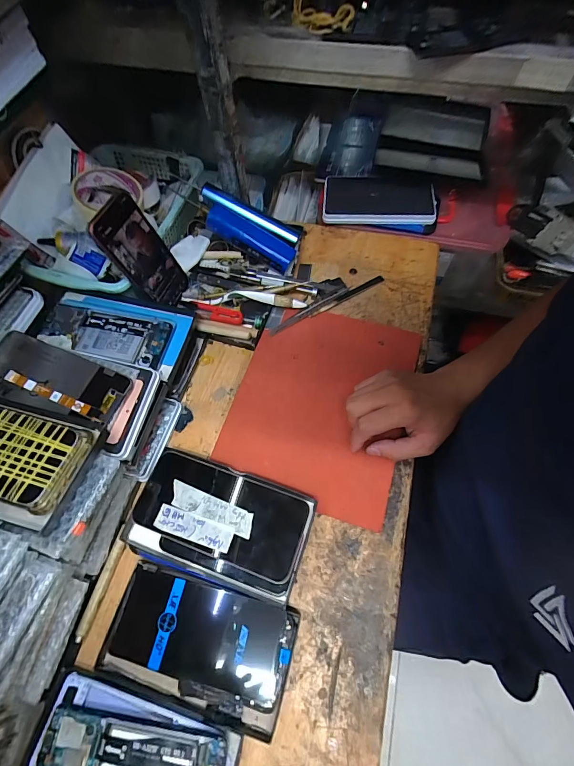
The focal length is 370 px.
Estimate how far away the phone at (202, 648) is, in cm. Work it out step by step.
Edges: (117, 618), (288, 669)
Actual size parallel to the image plane ≈ 16.8 cm
Size in the image = sqrt((288 - 117)^2 + (669 - 618)^2) = 178 px
Depth = focal length * actual size / size in the image = 370 * 16.8 / 178 = 34.9 cm
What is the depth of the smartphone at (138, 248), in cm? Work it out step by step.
Edges: (102, 206), (176, 306)
Actual size parallel to the image plane ≈ 15.9 cm
Size in the image = sqrt((176 - 102)^2 + (306 - 206)^2) = 124 px
Depth = focal length * actual size / size in the image = 370 * 15.9 / 124 = 47.4 cm
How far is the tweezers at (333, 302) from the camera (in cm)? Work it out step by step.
Edges: (269, 330), (382, 277)
Actual size parallel to the image plane ≈ 17.3 cm
Size in the image = sqrt((382 - 269)^2 + (330 - 277)^2) = 125 px
Depth = focal length * actual size / size in the image = 370 * 17.3 / 125 = 51.2 cm
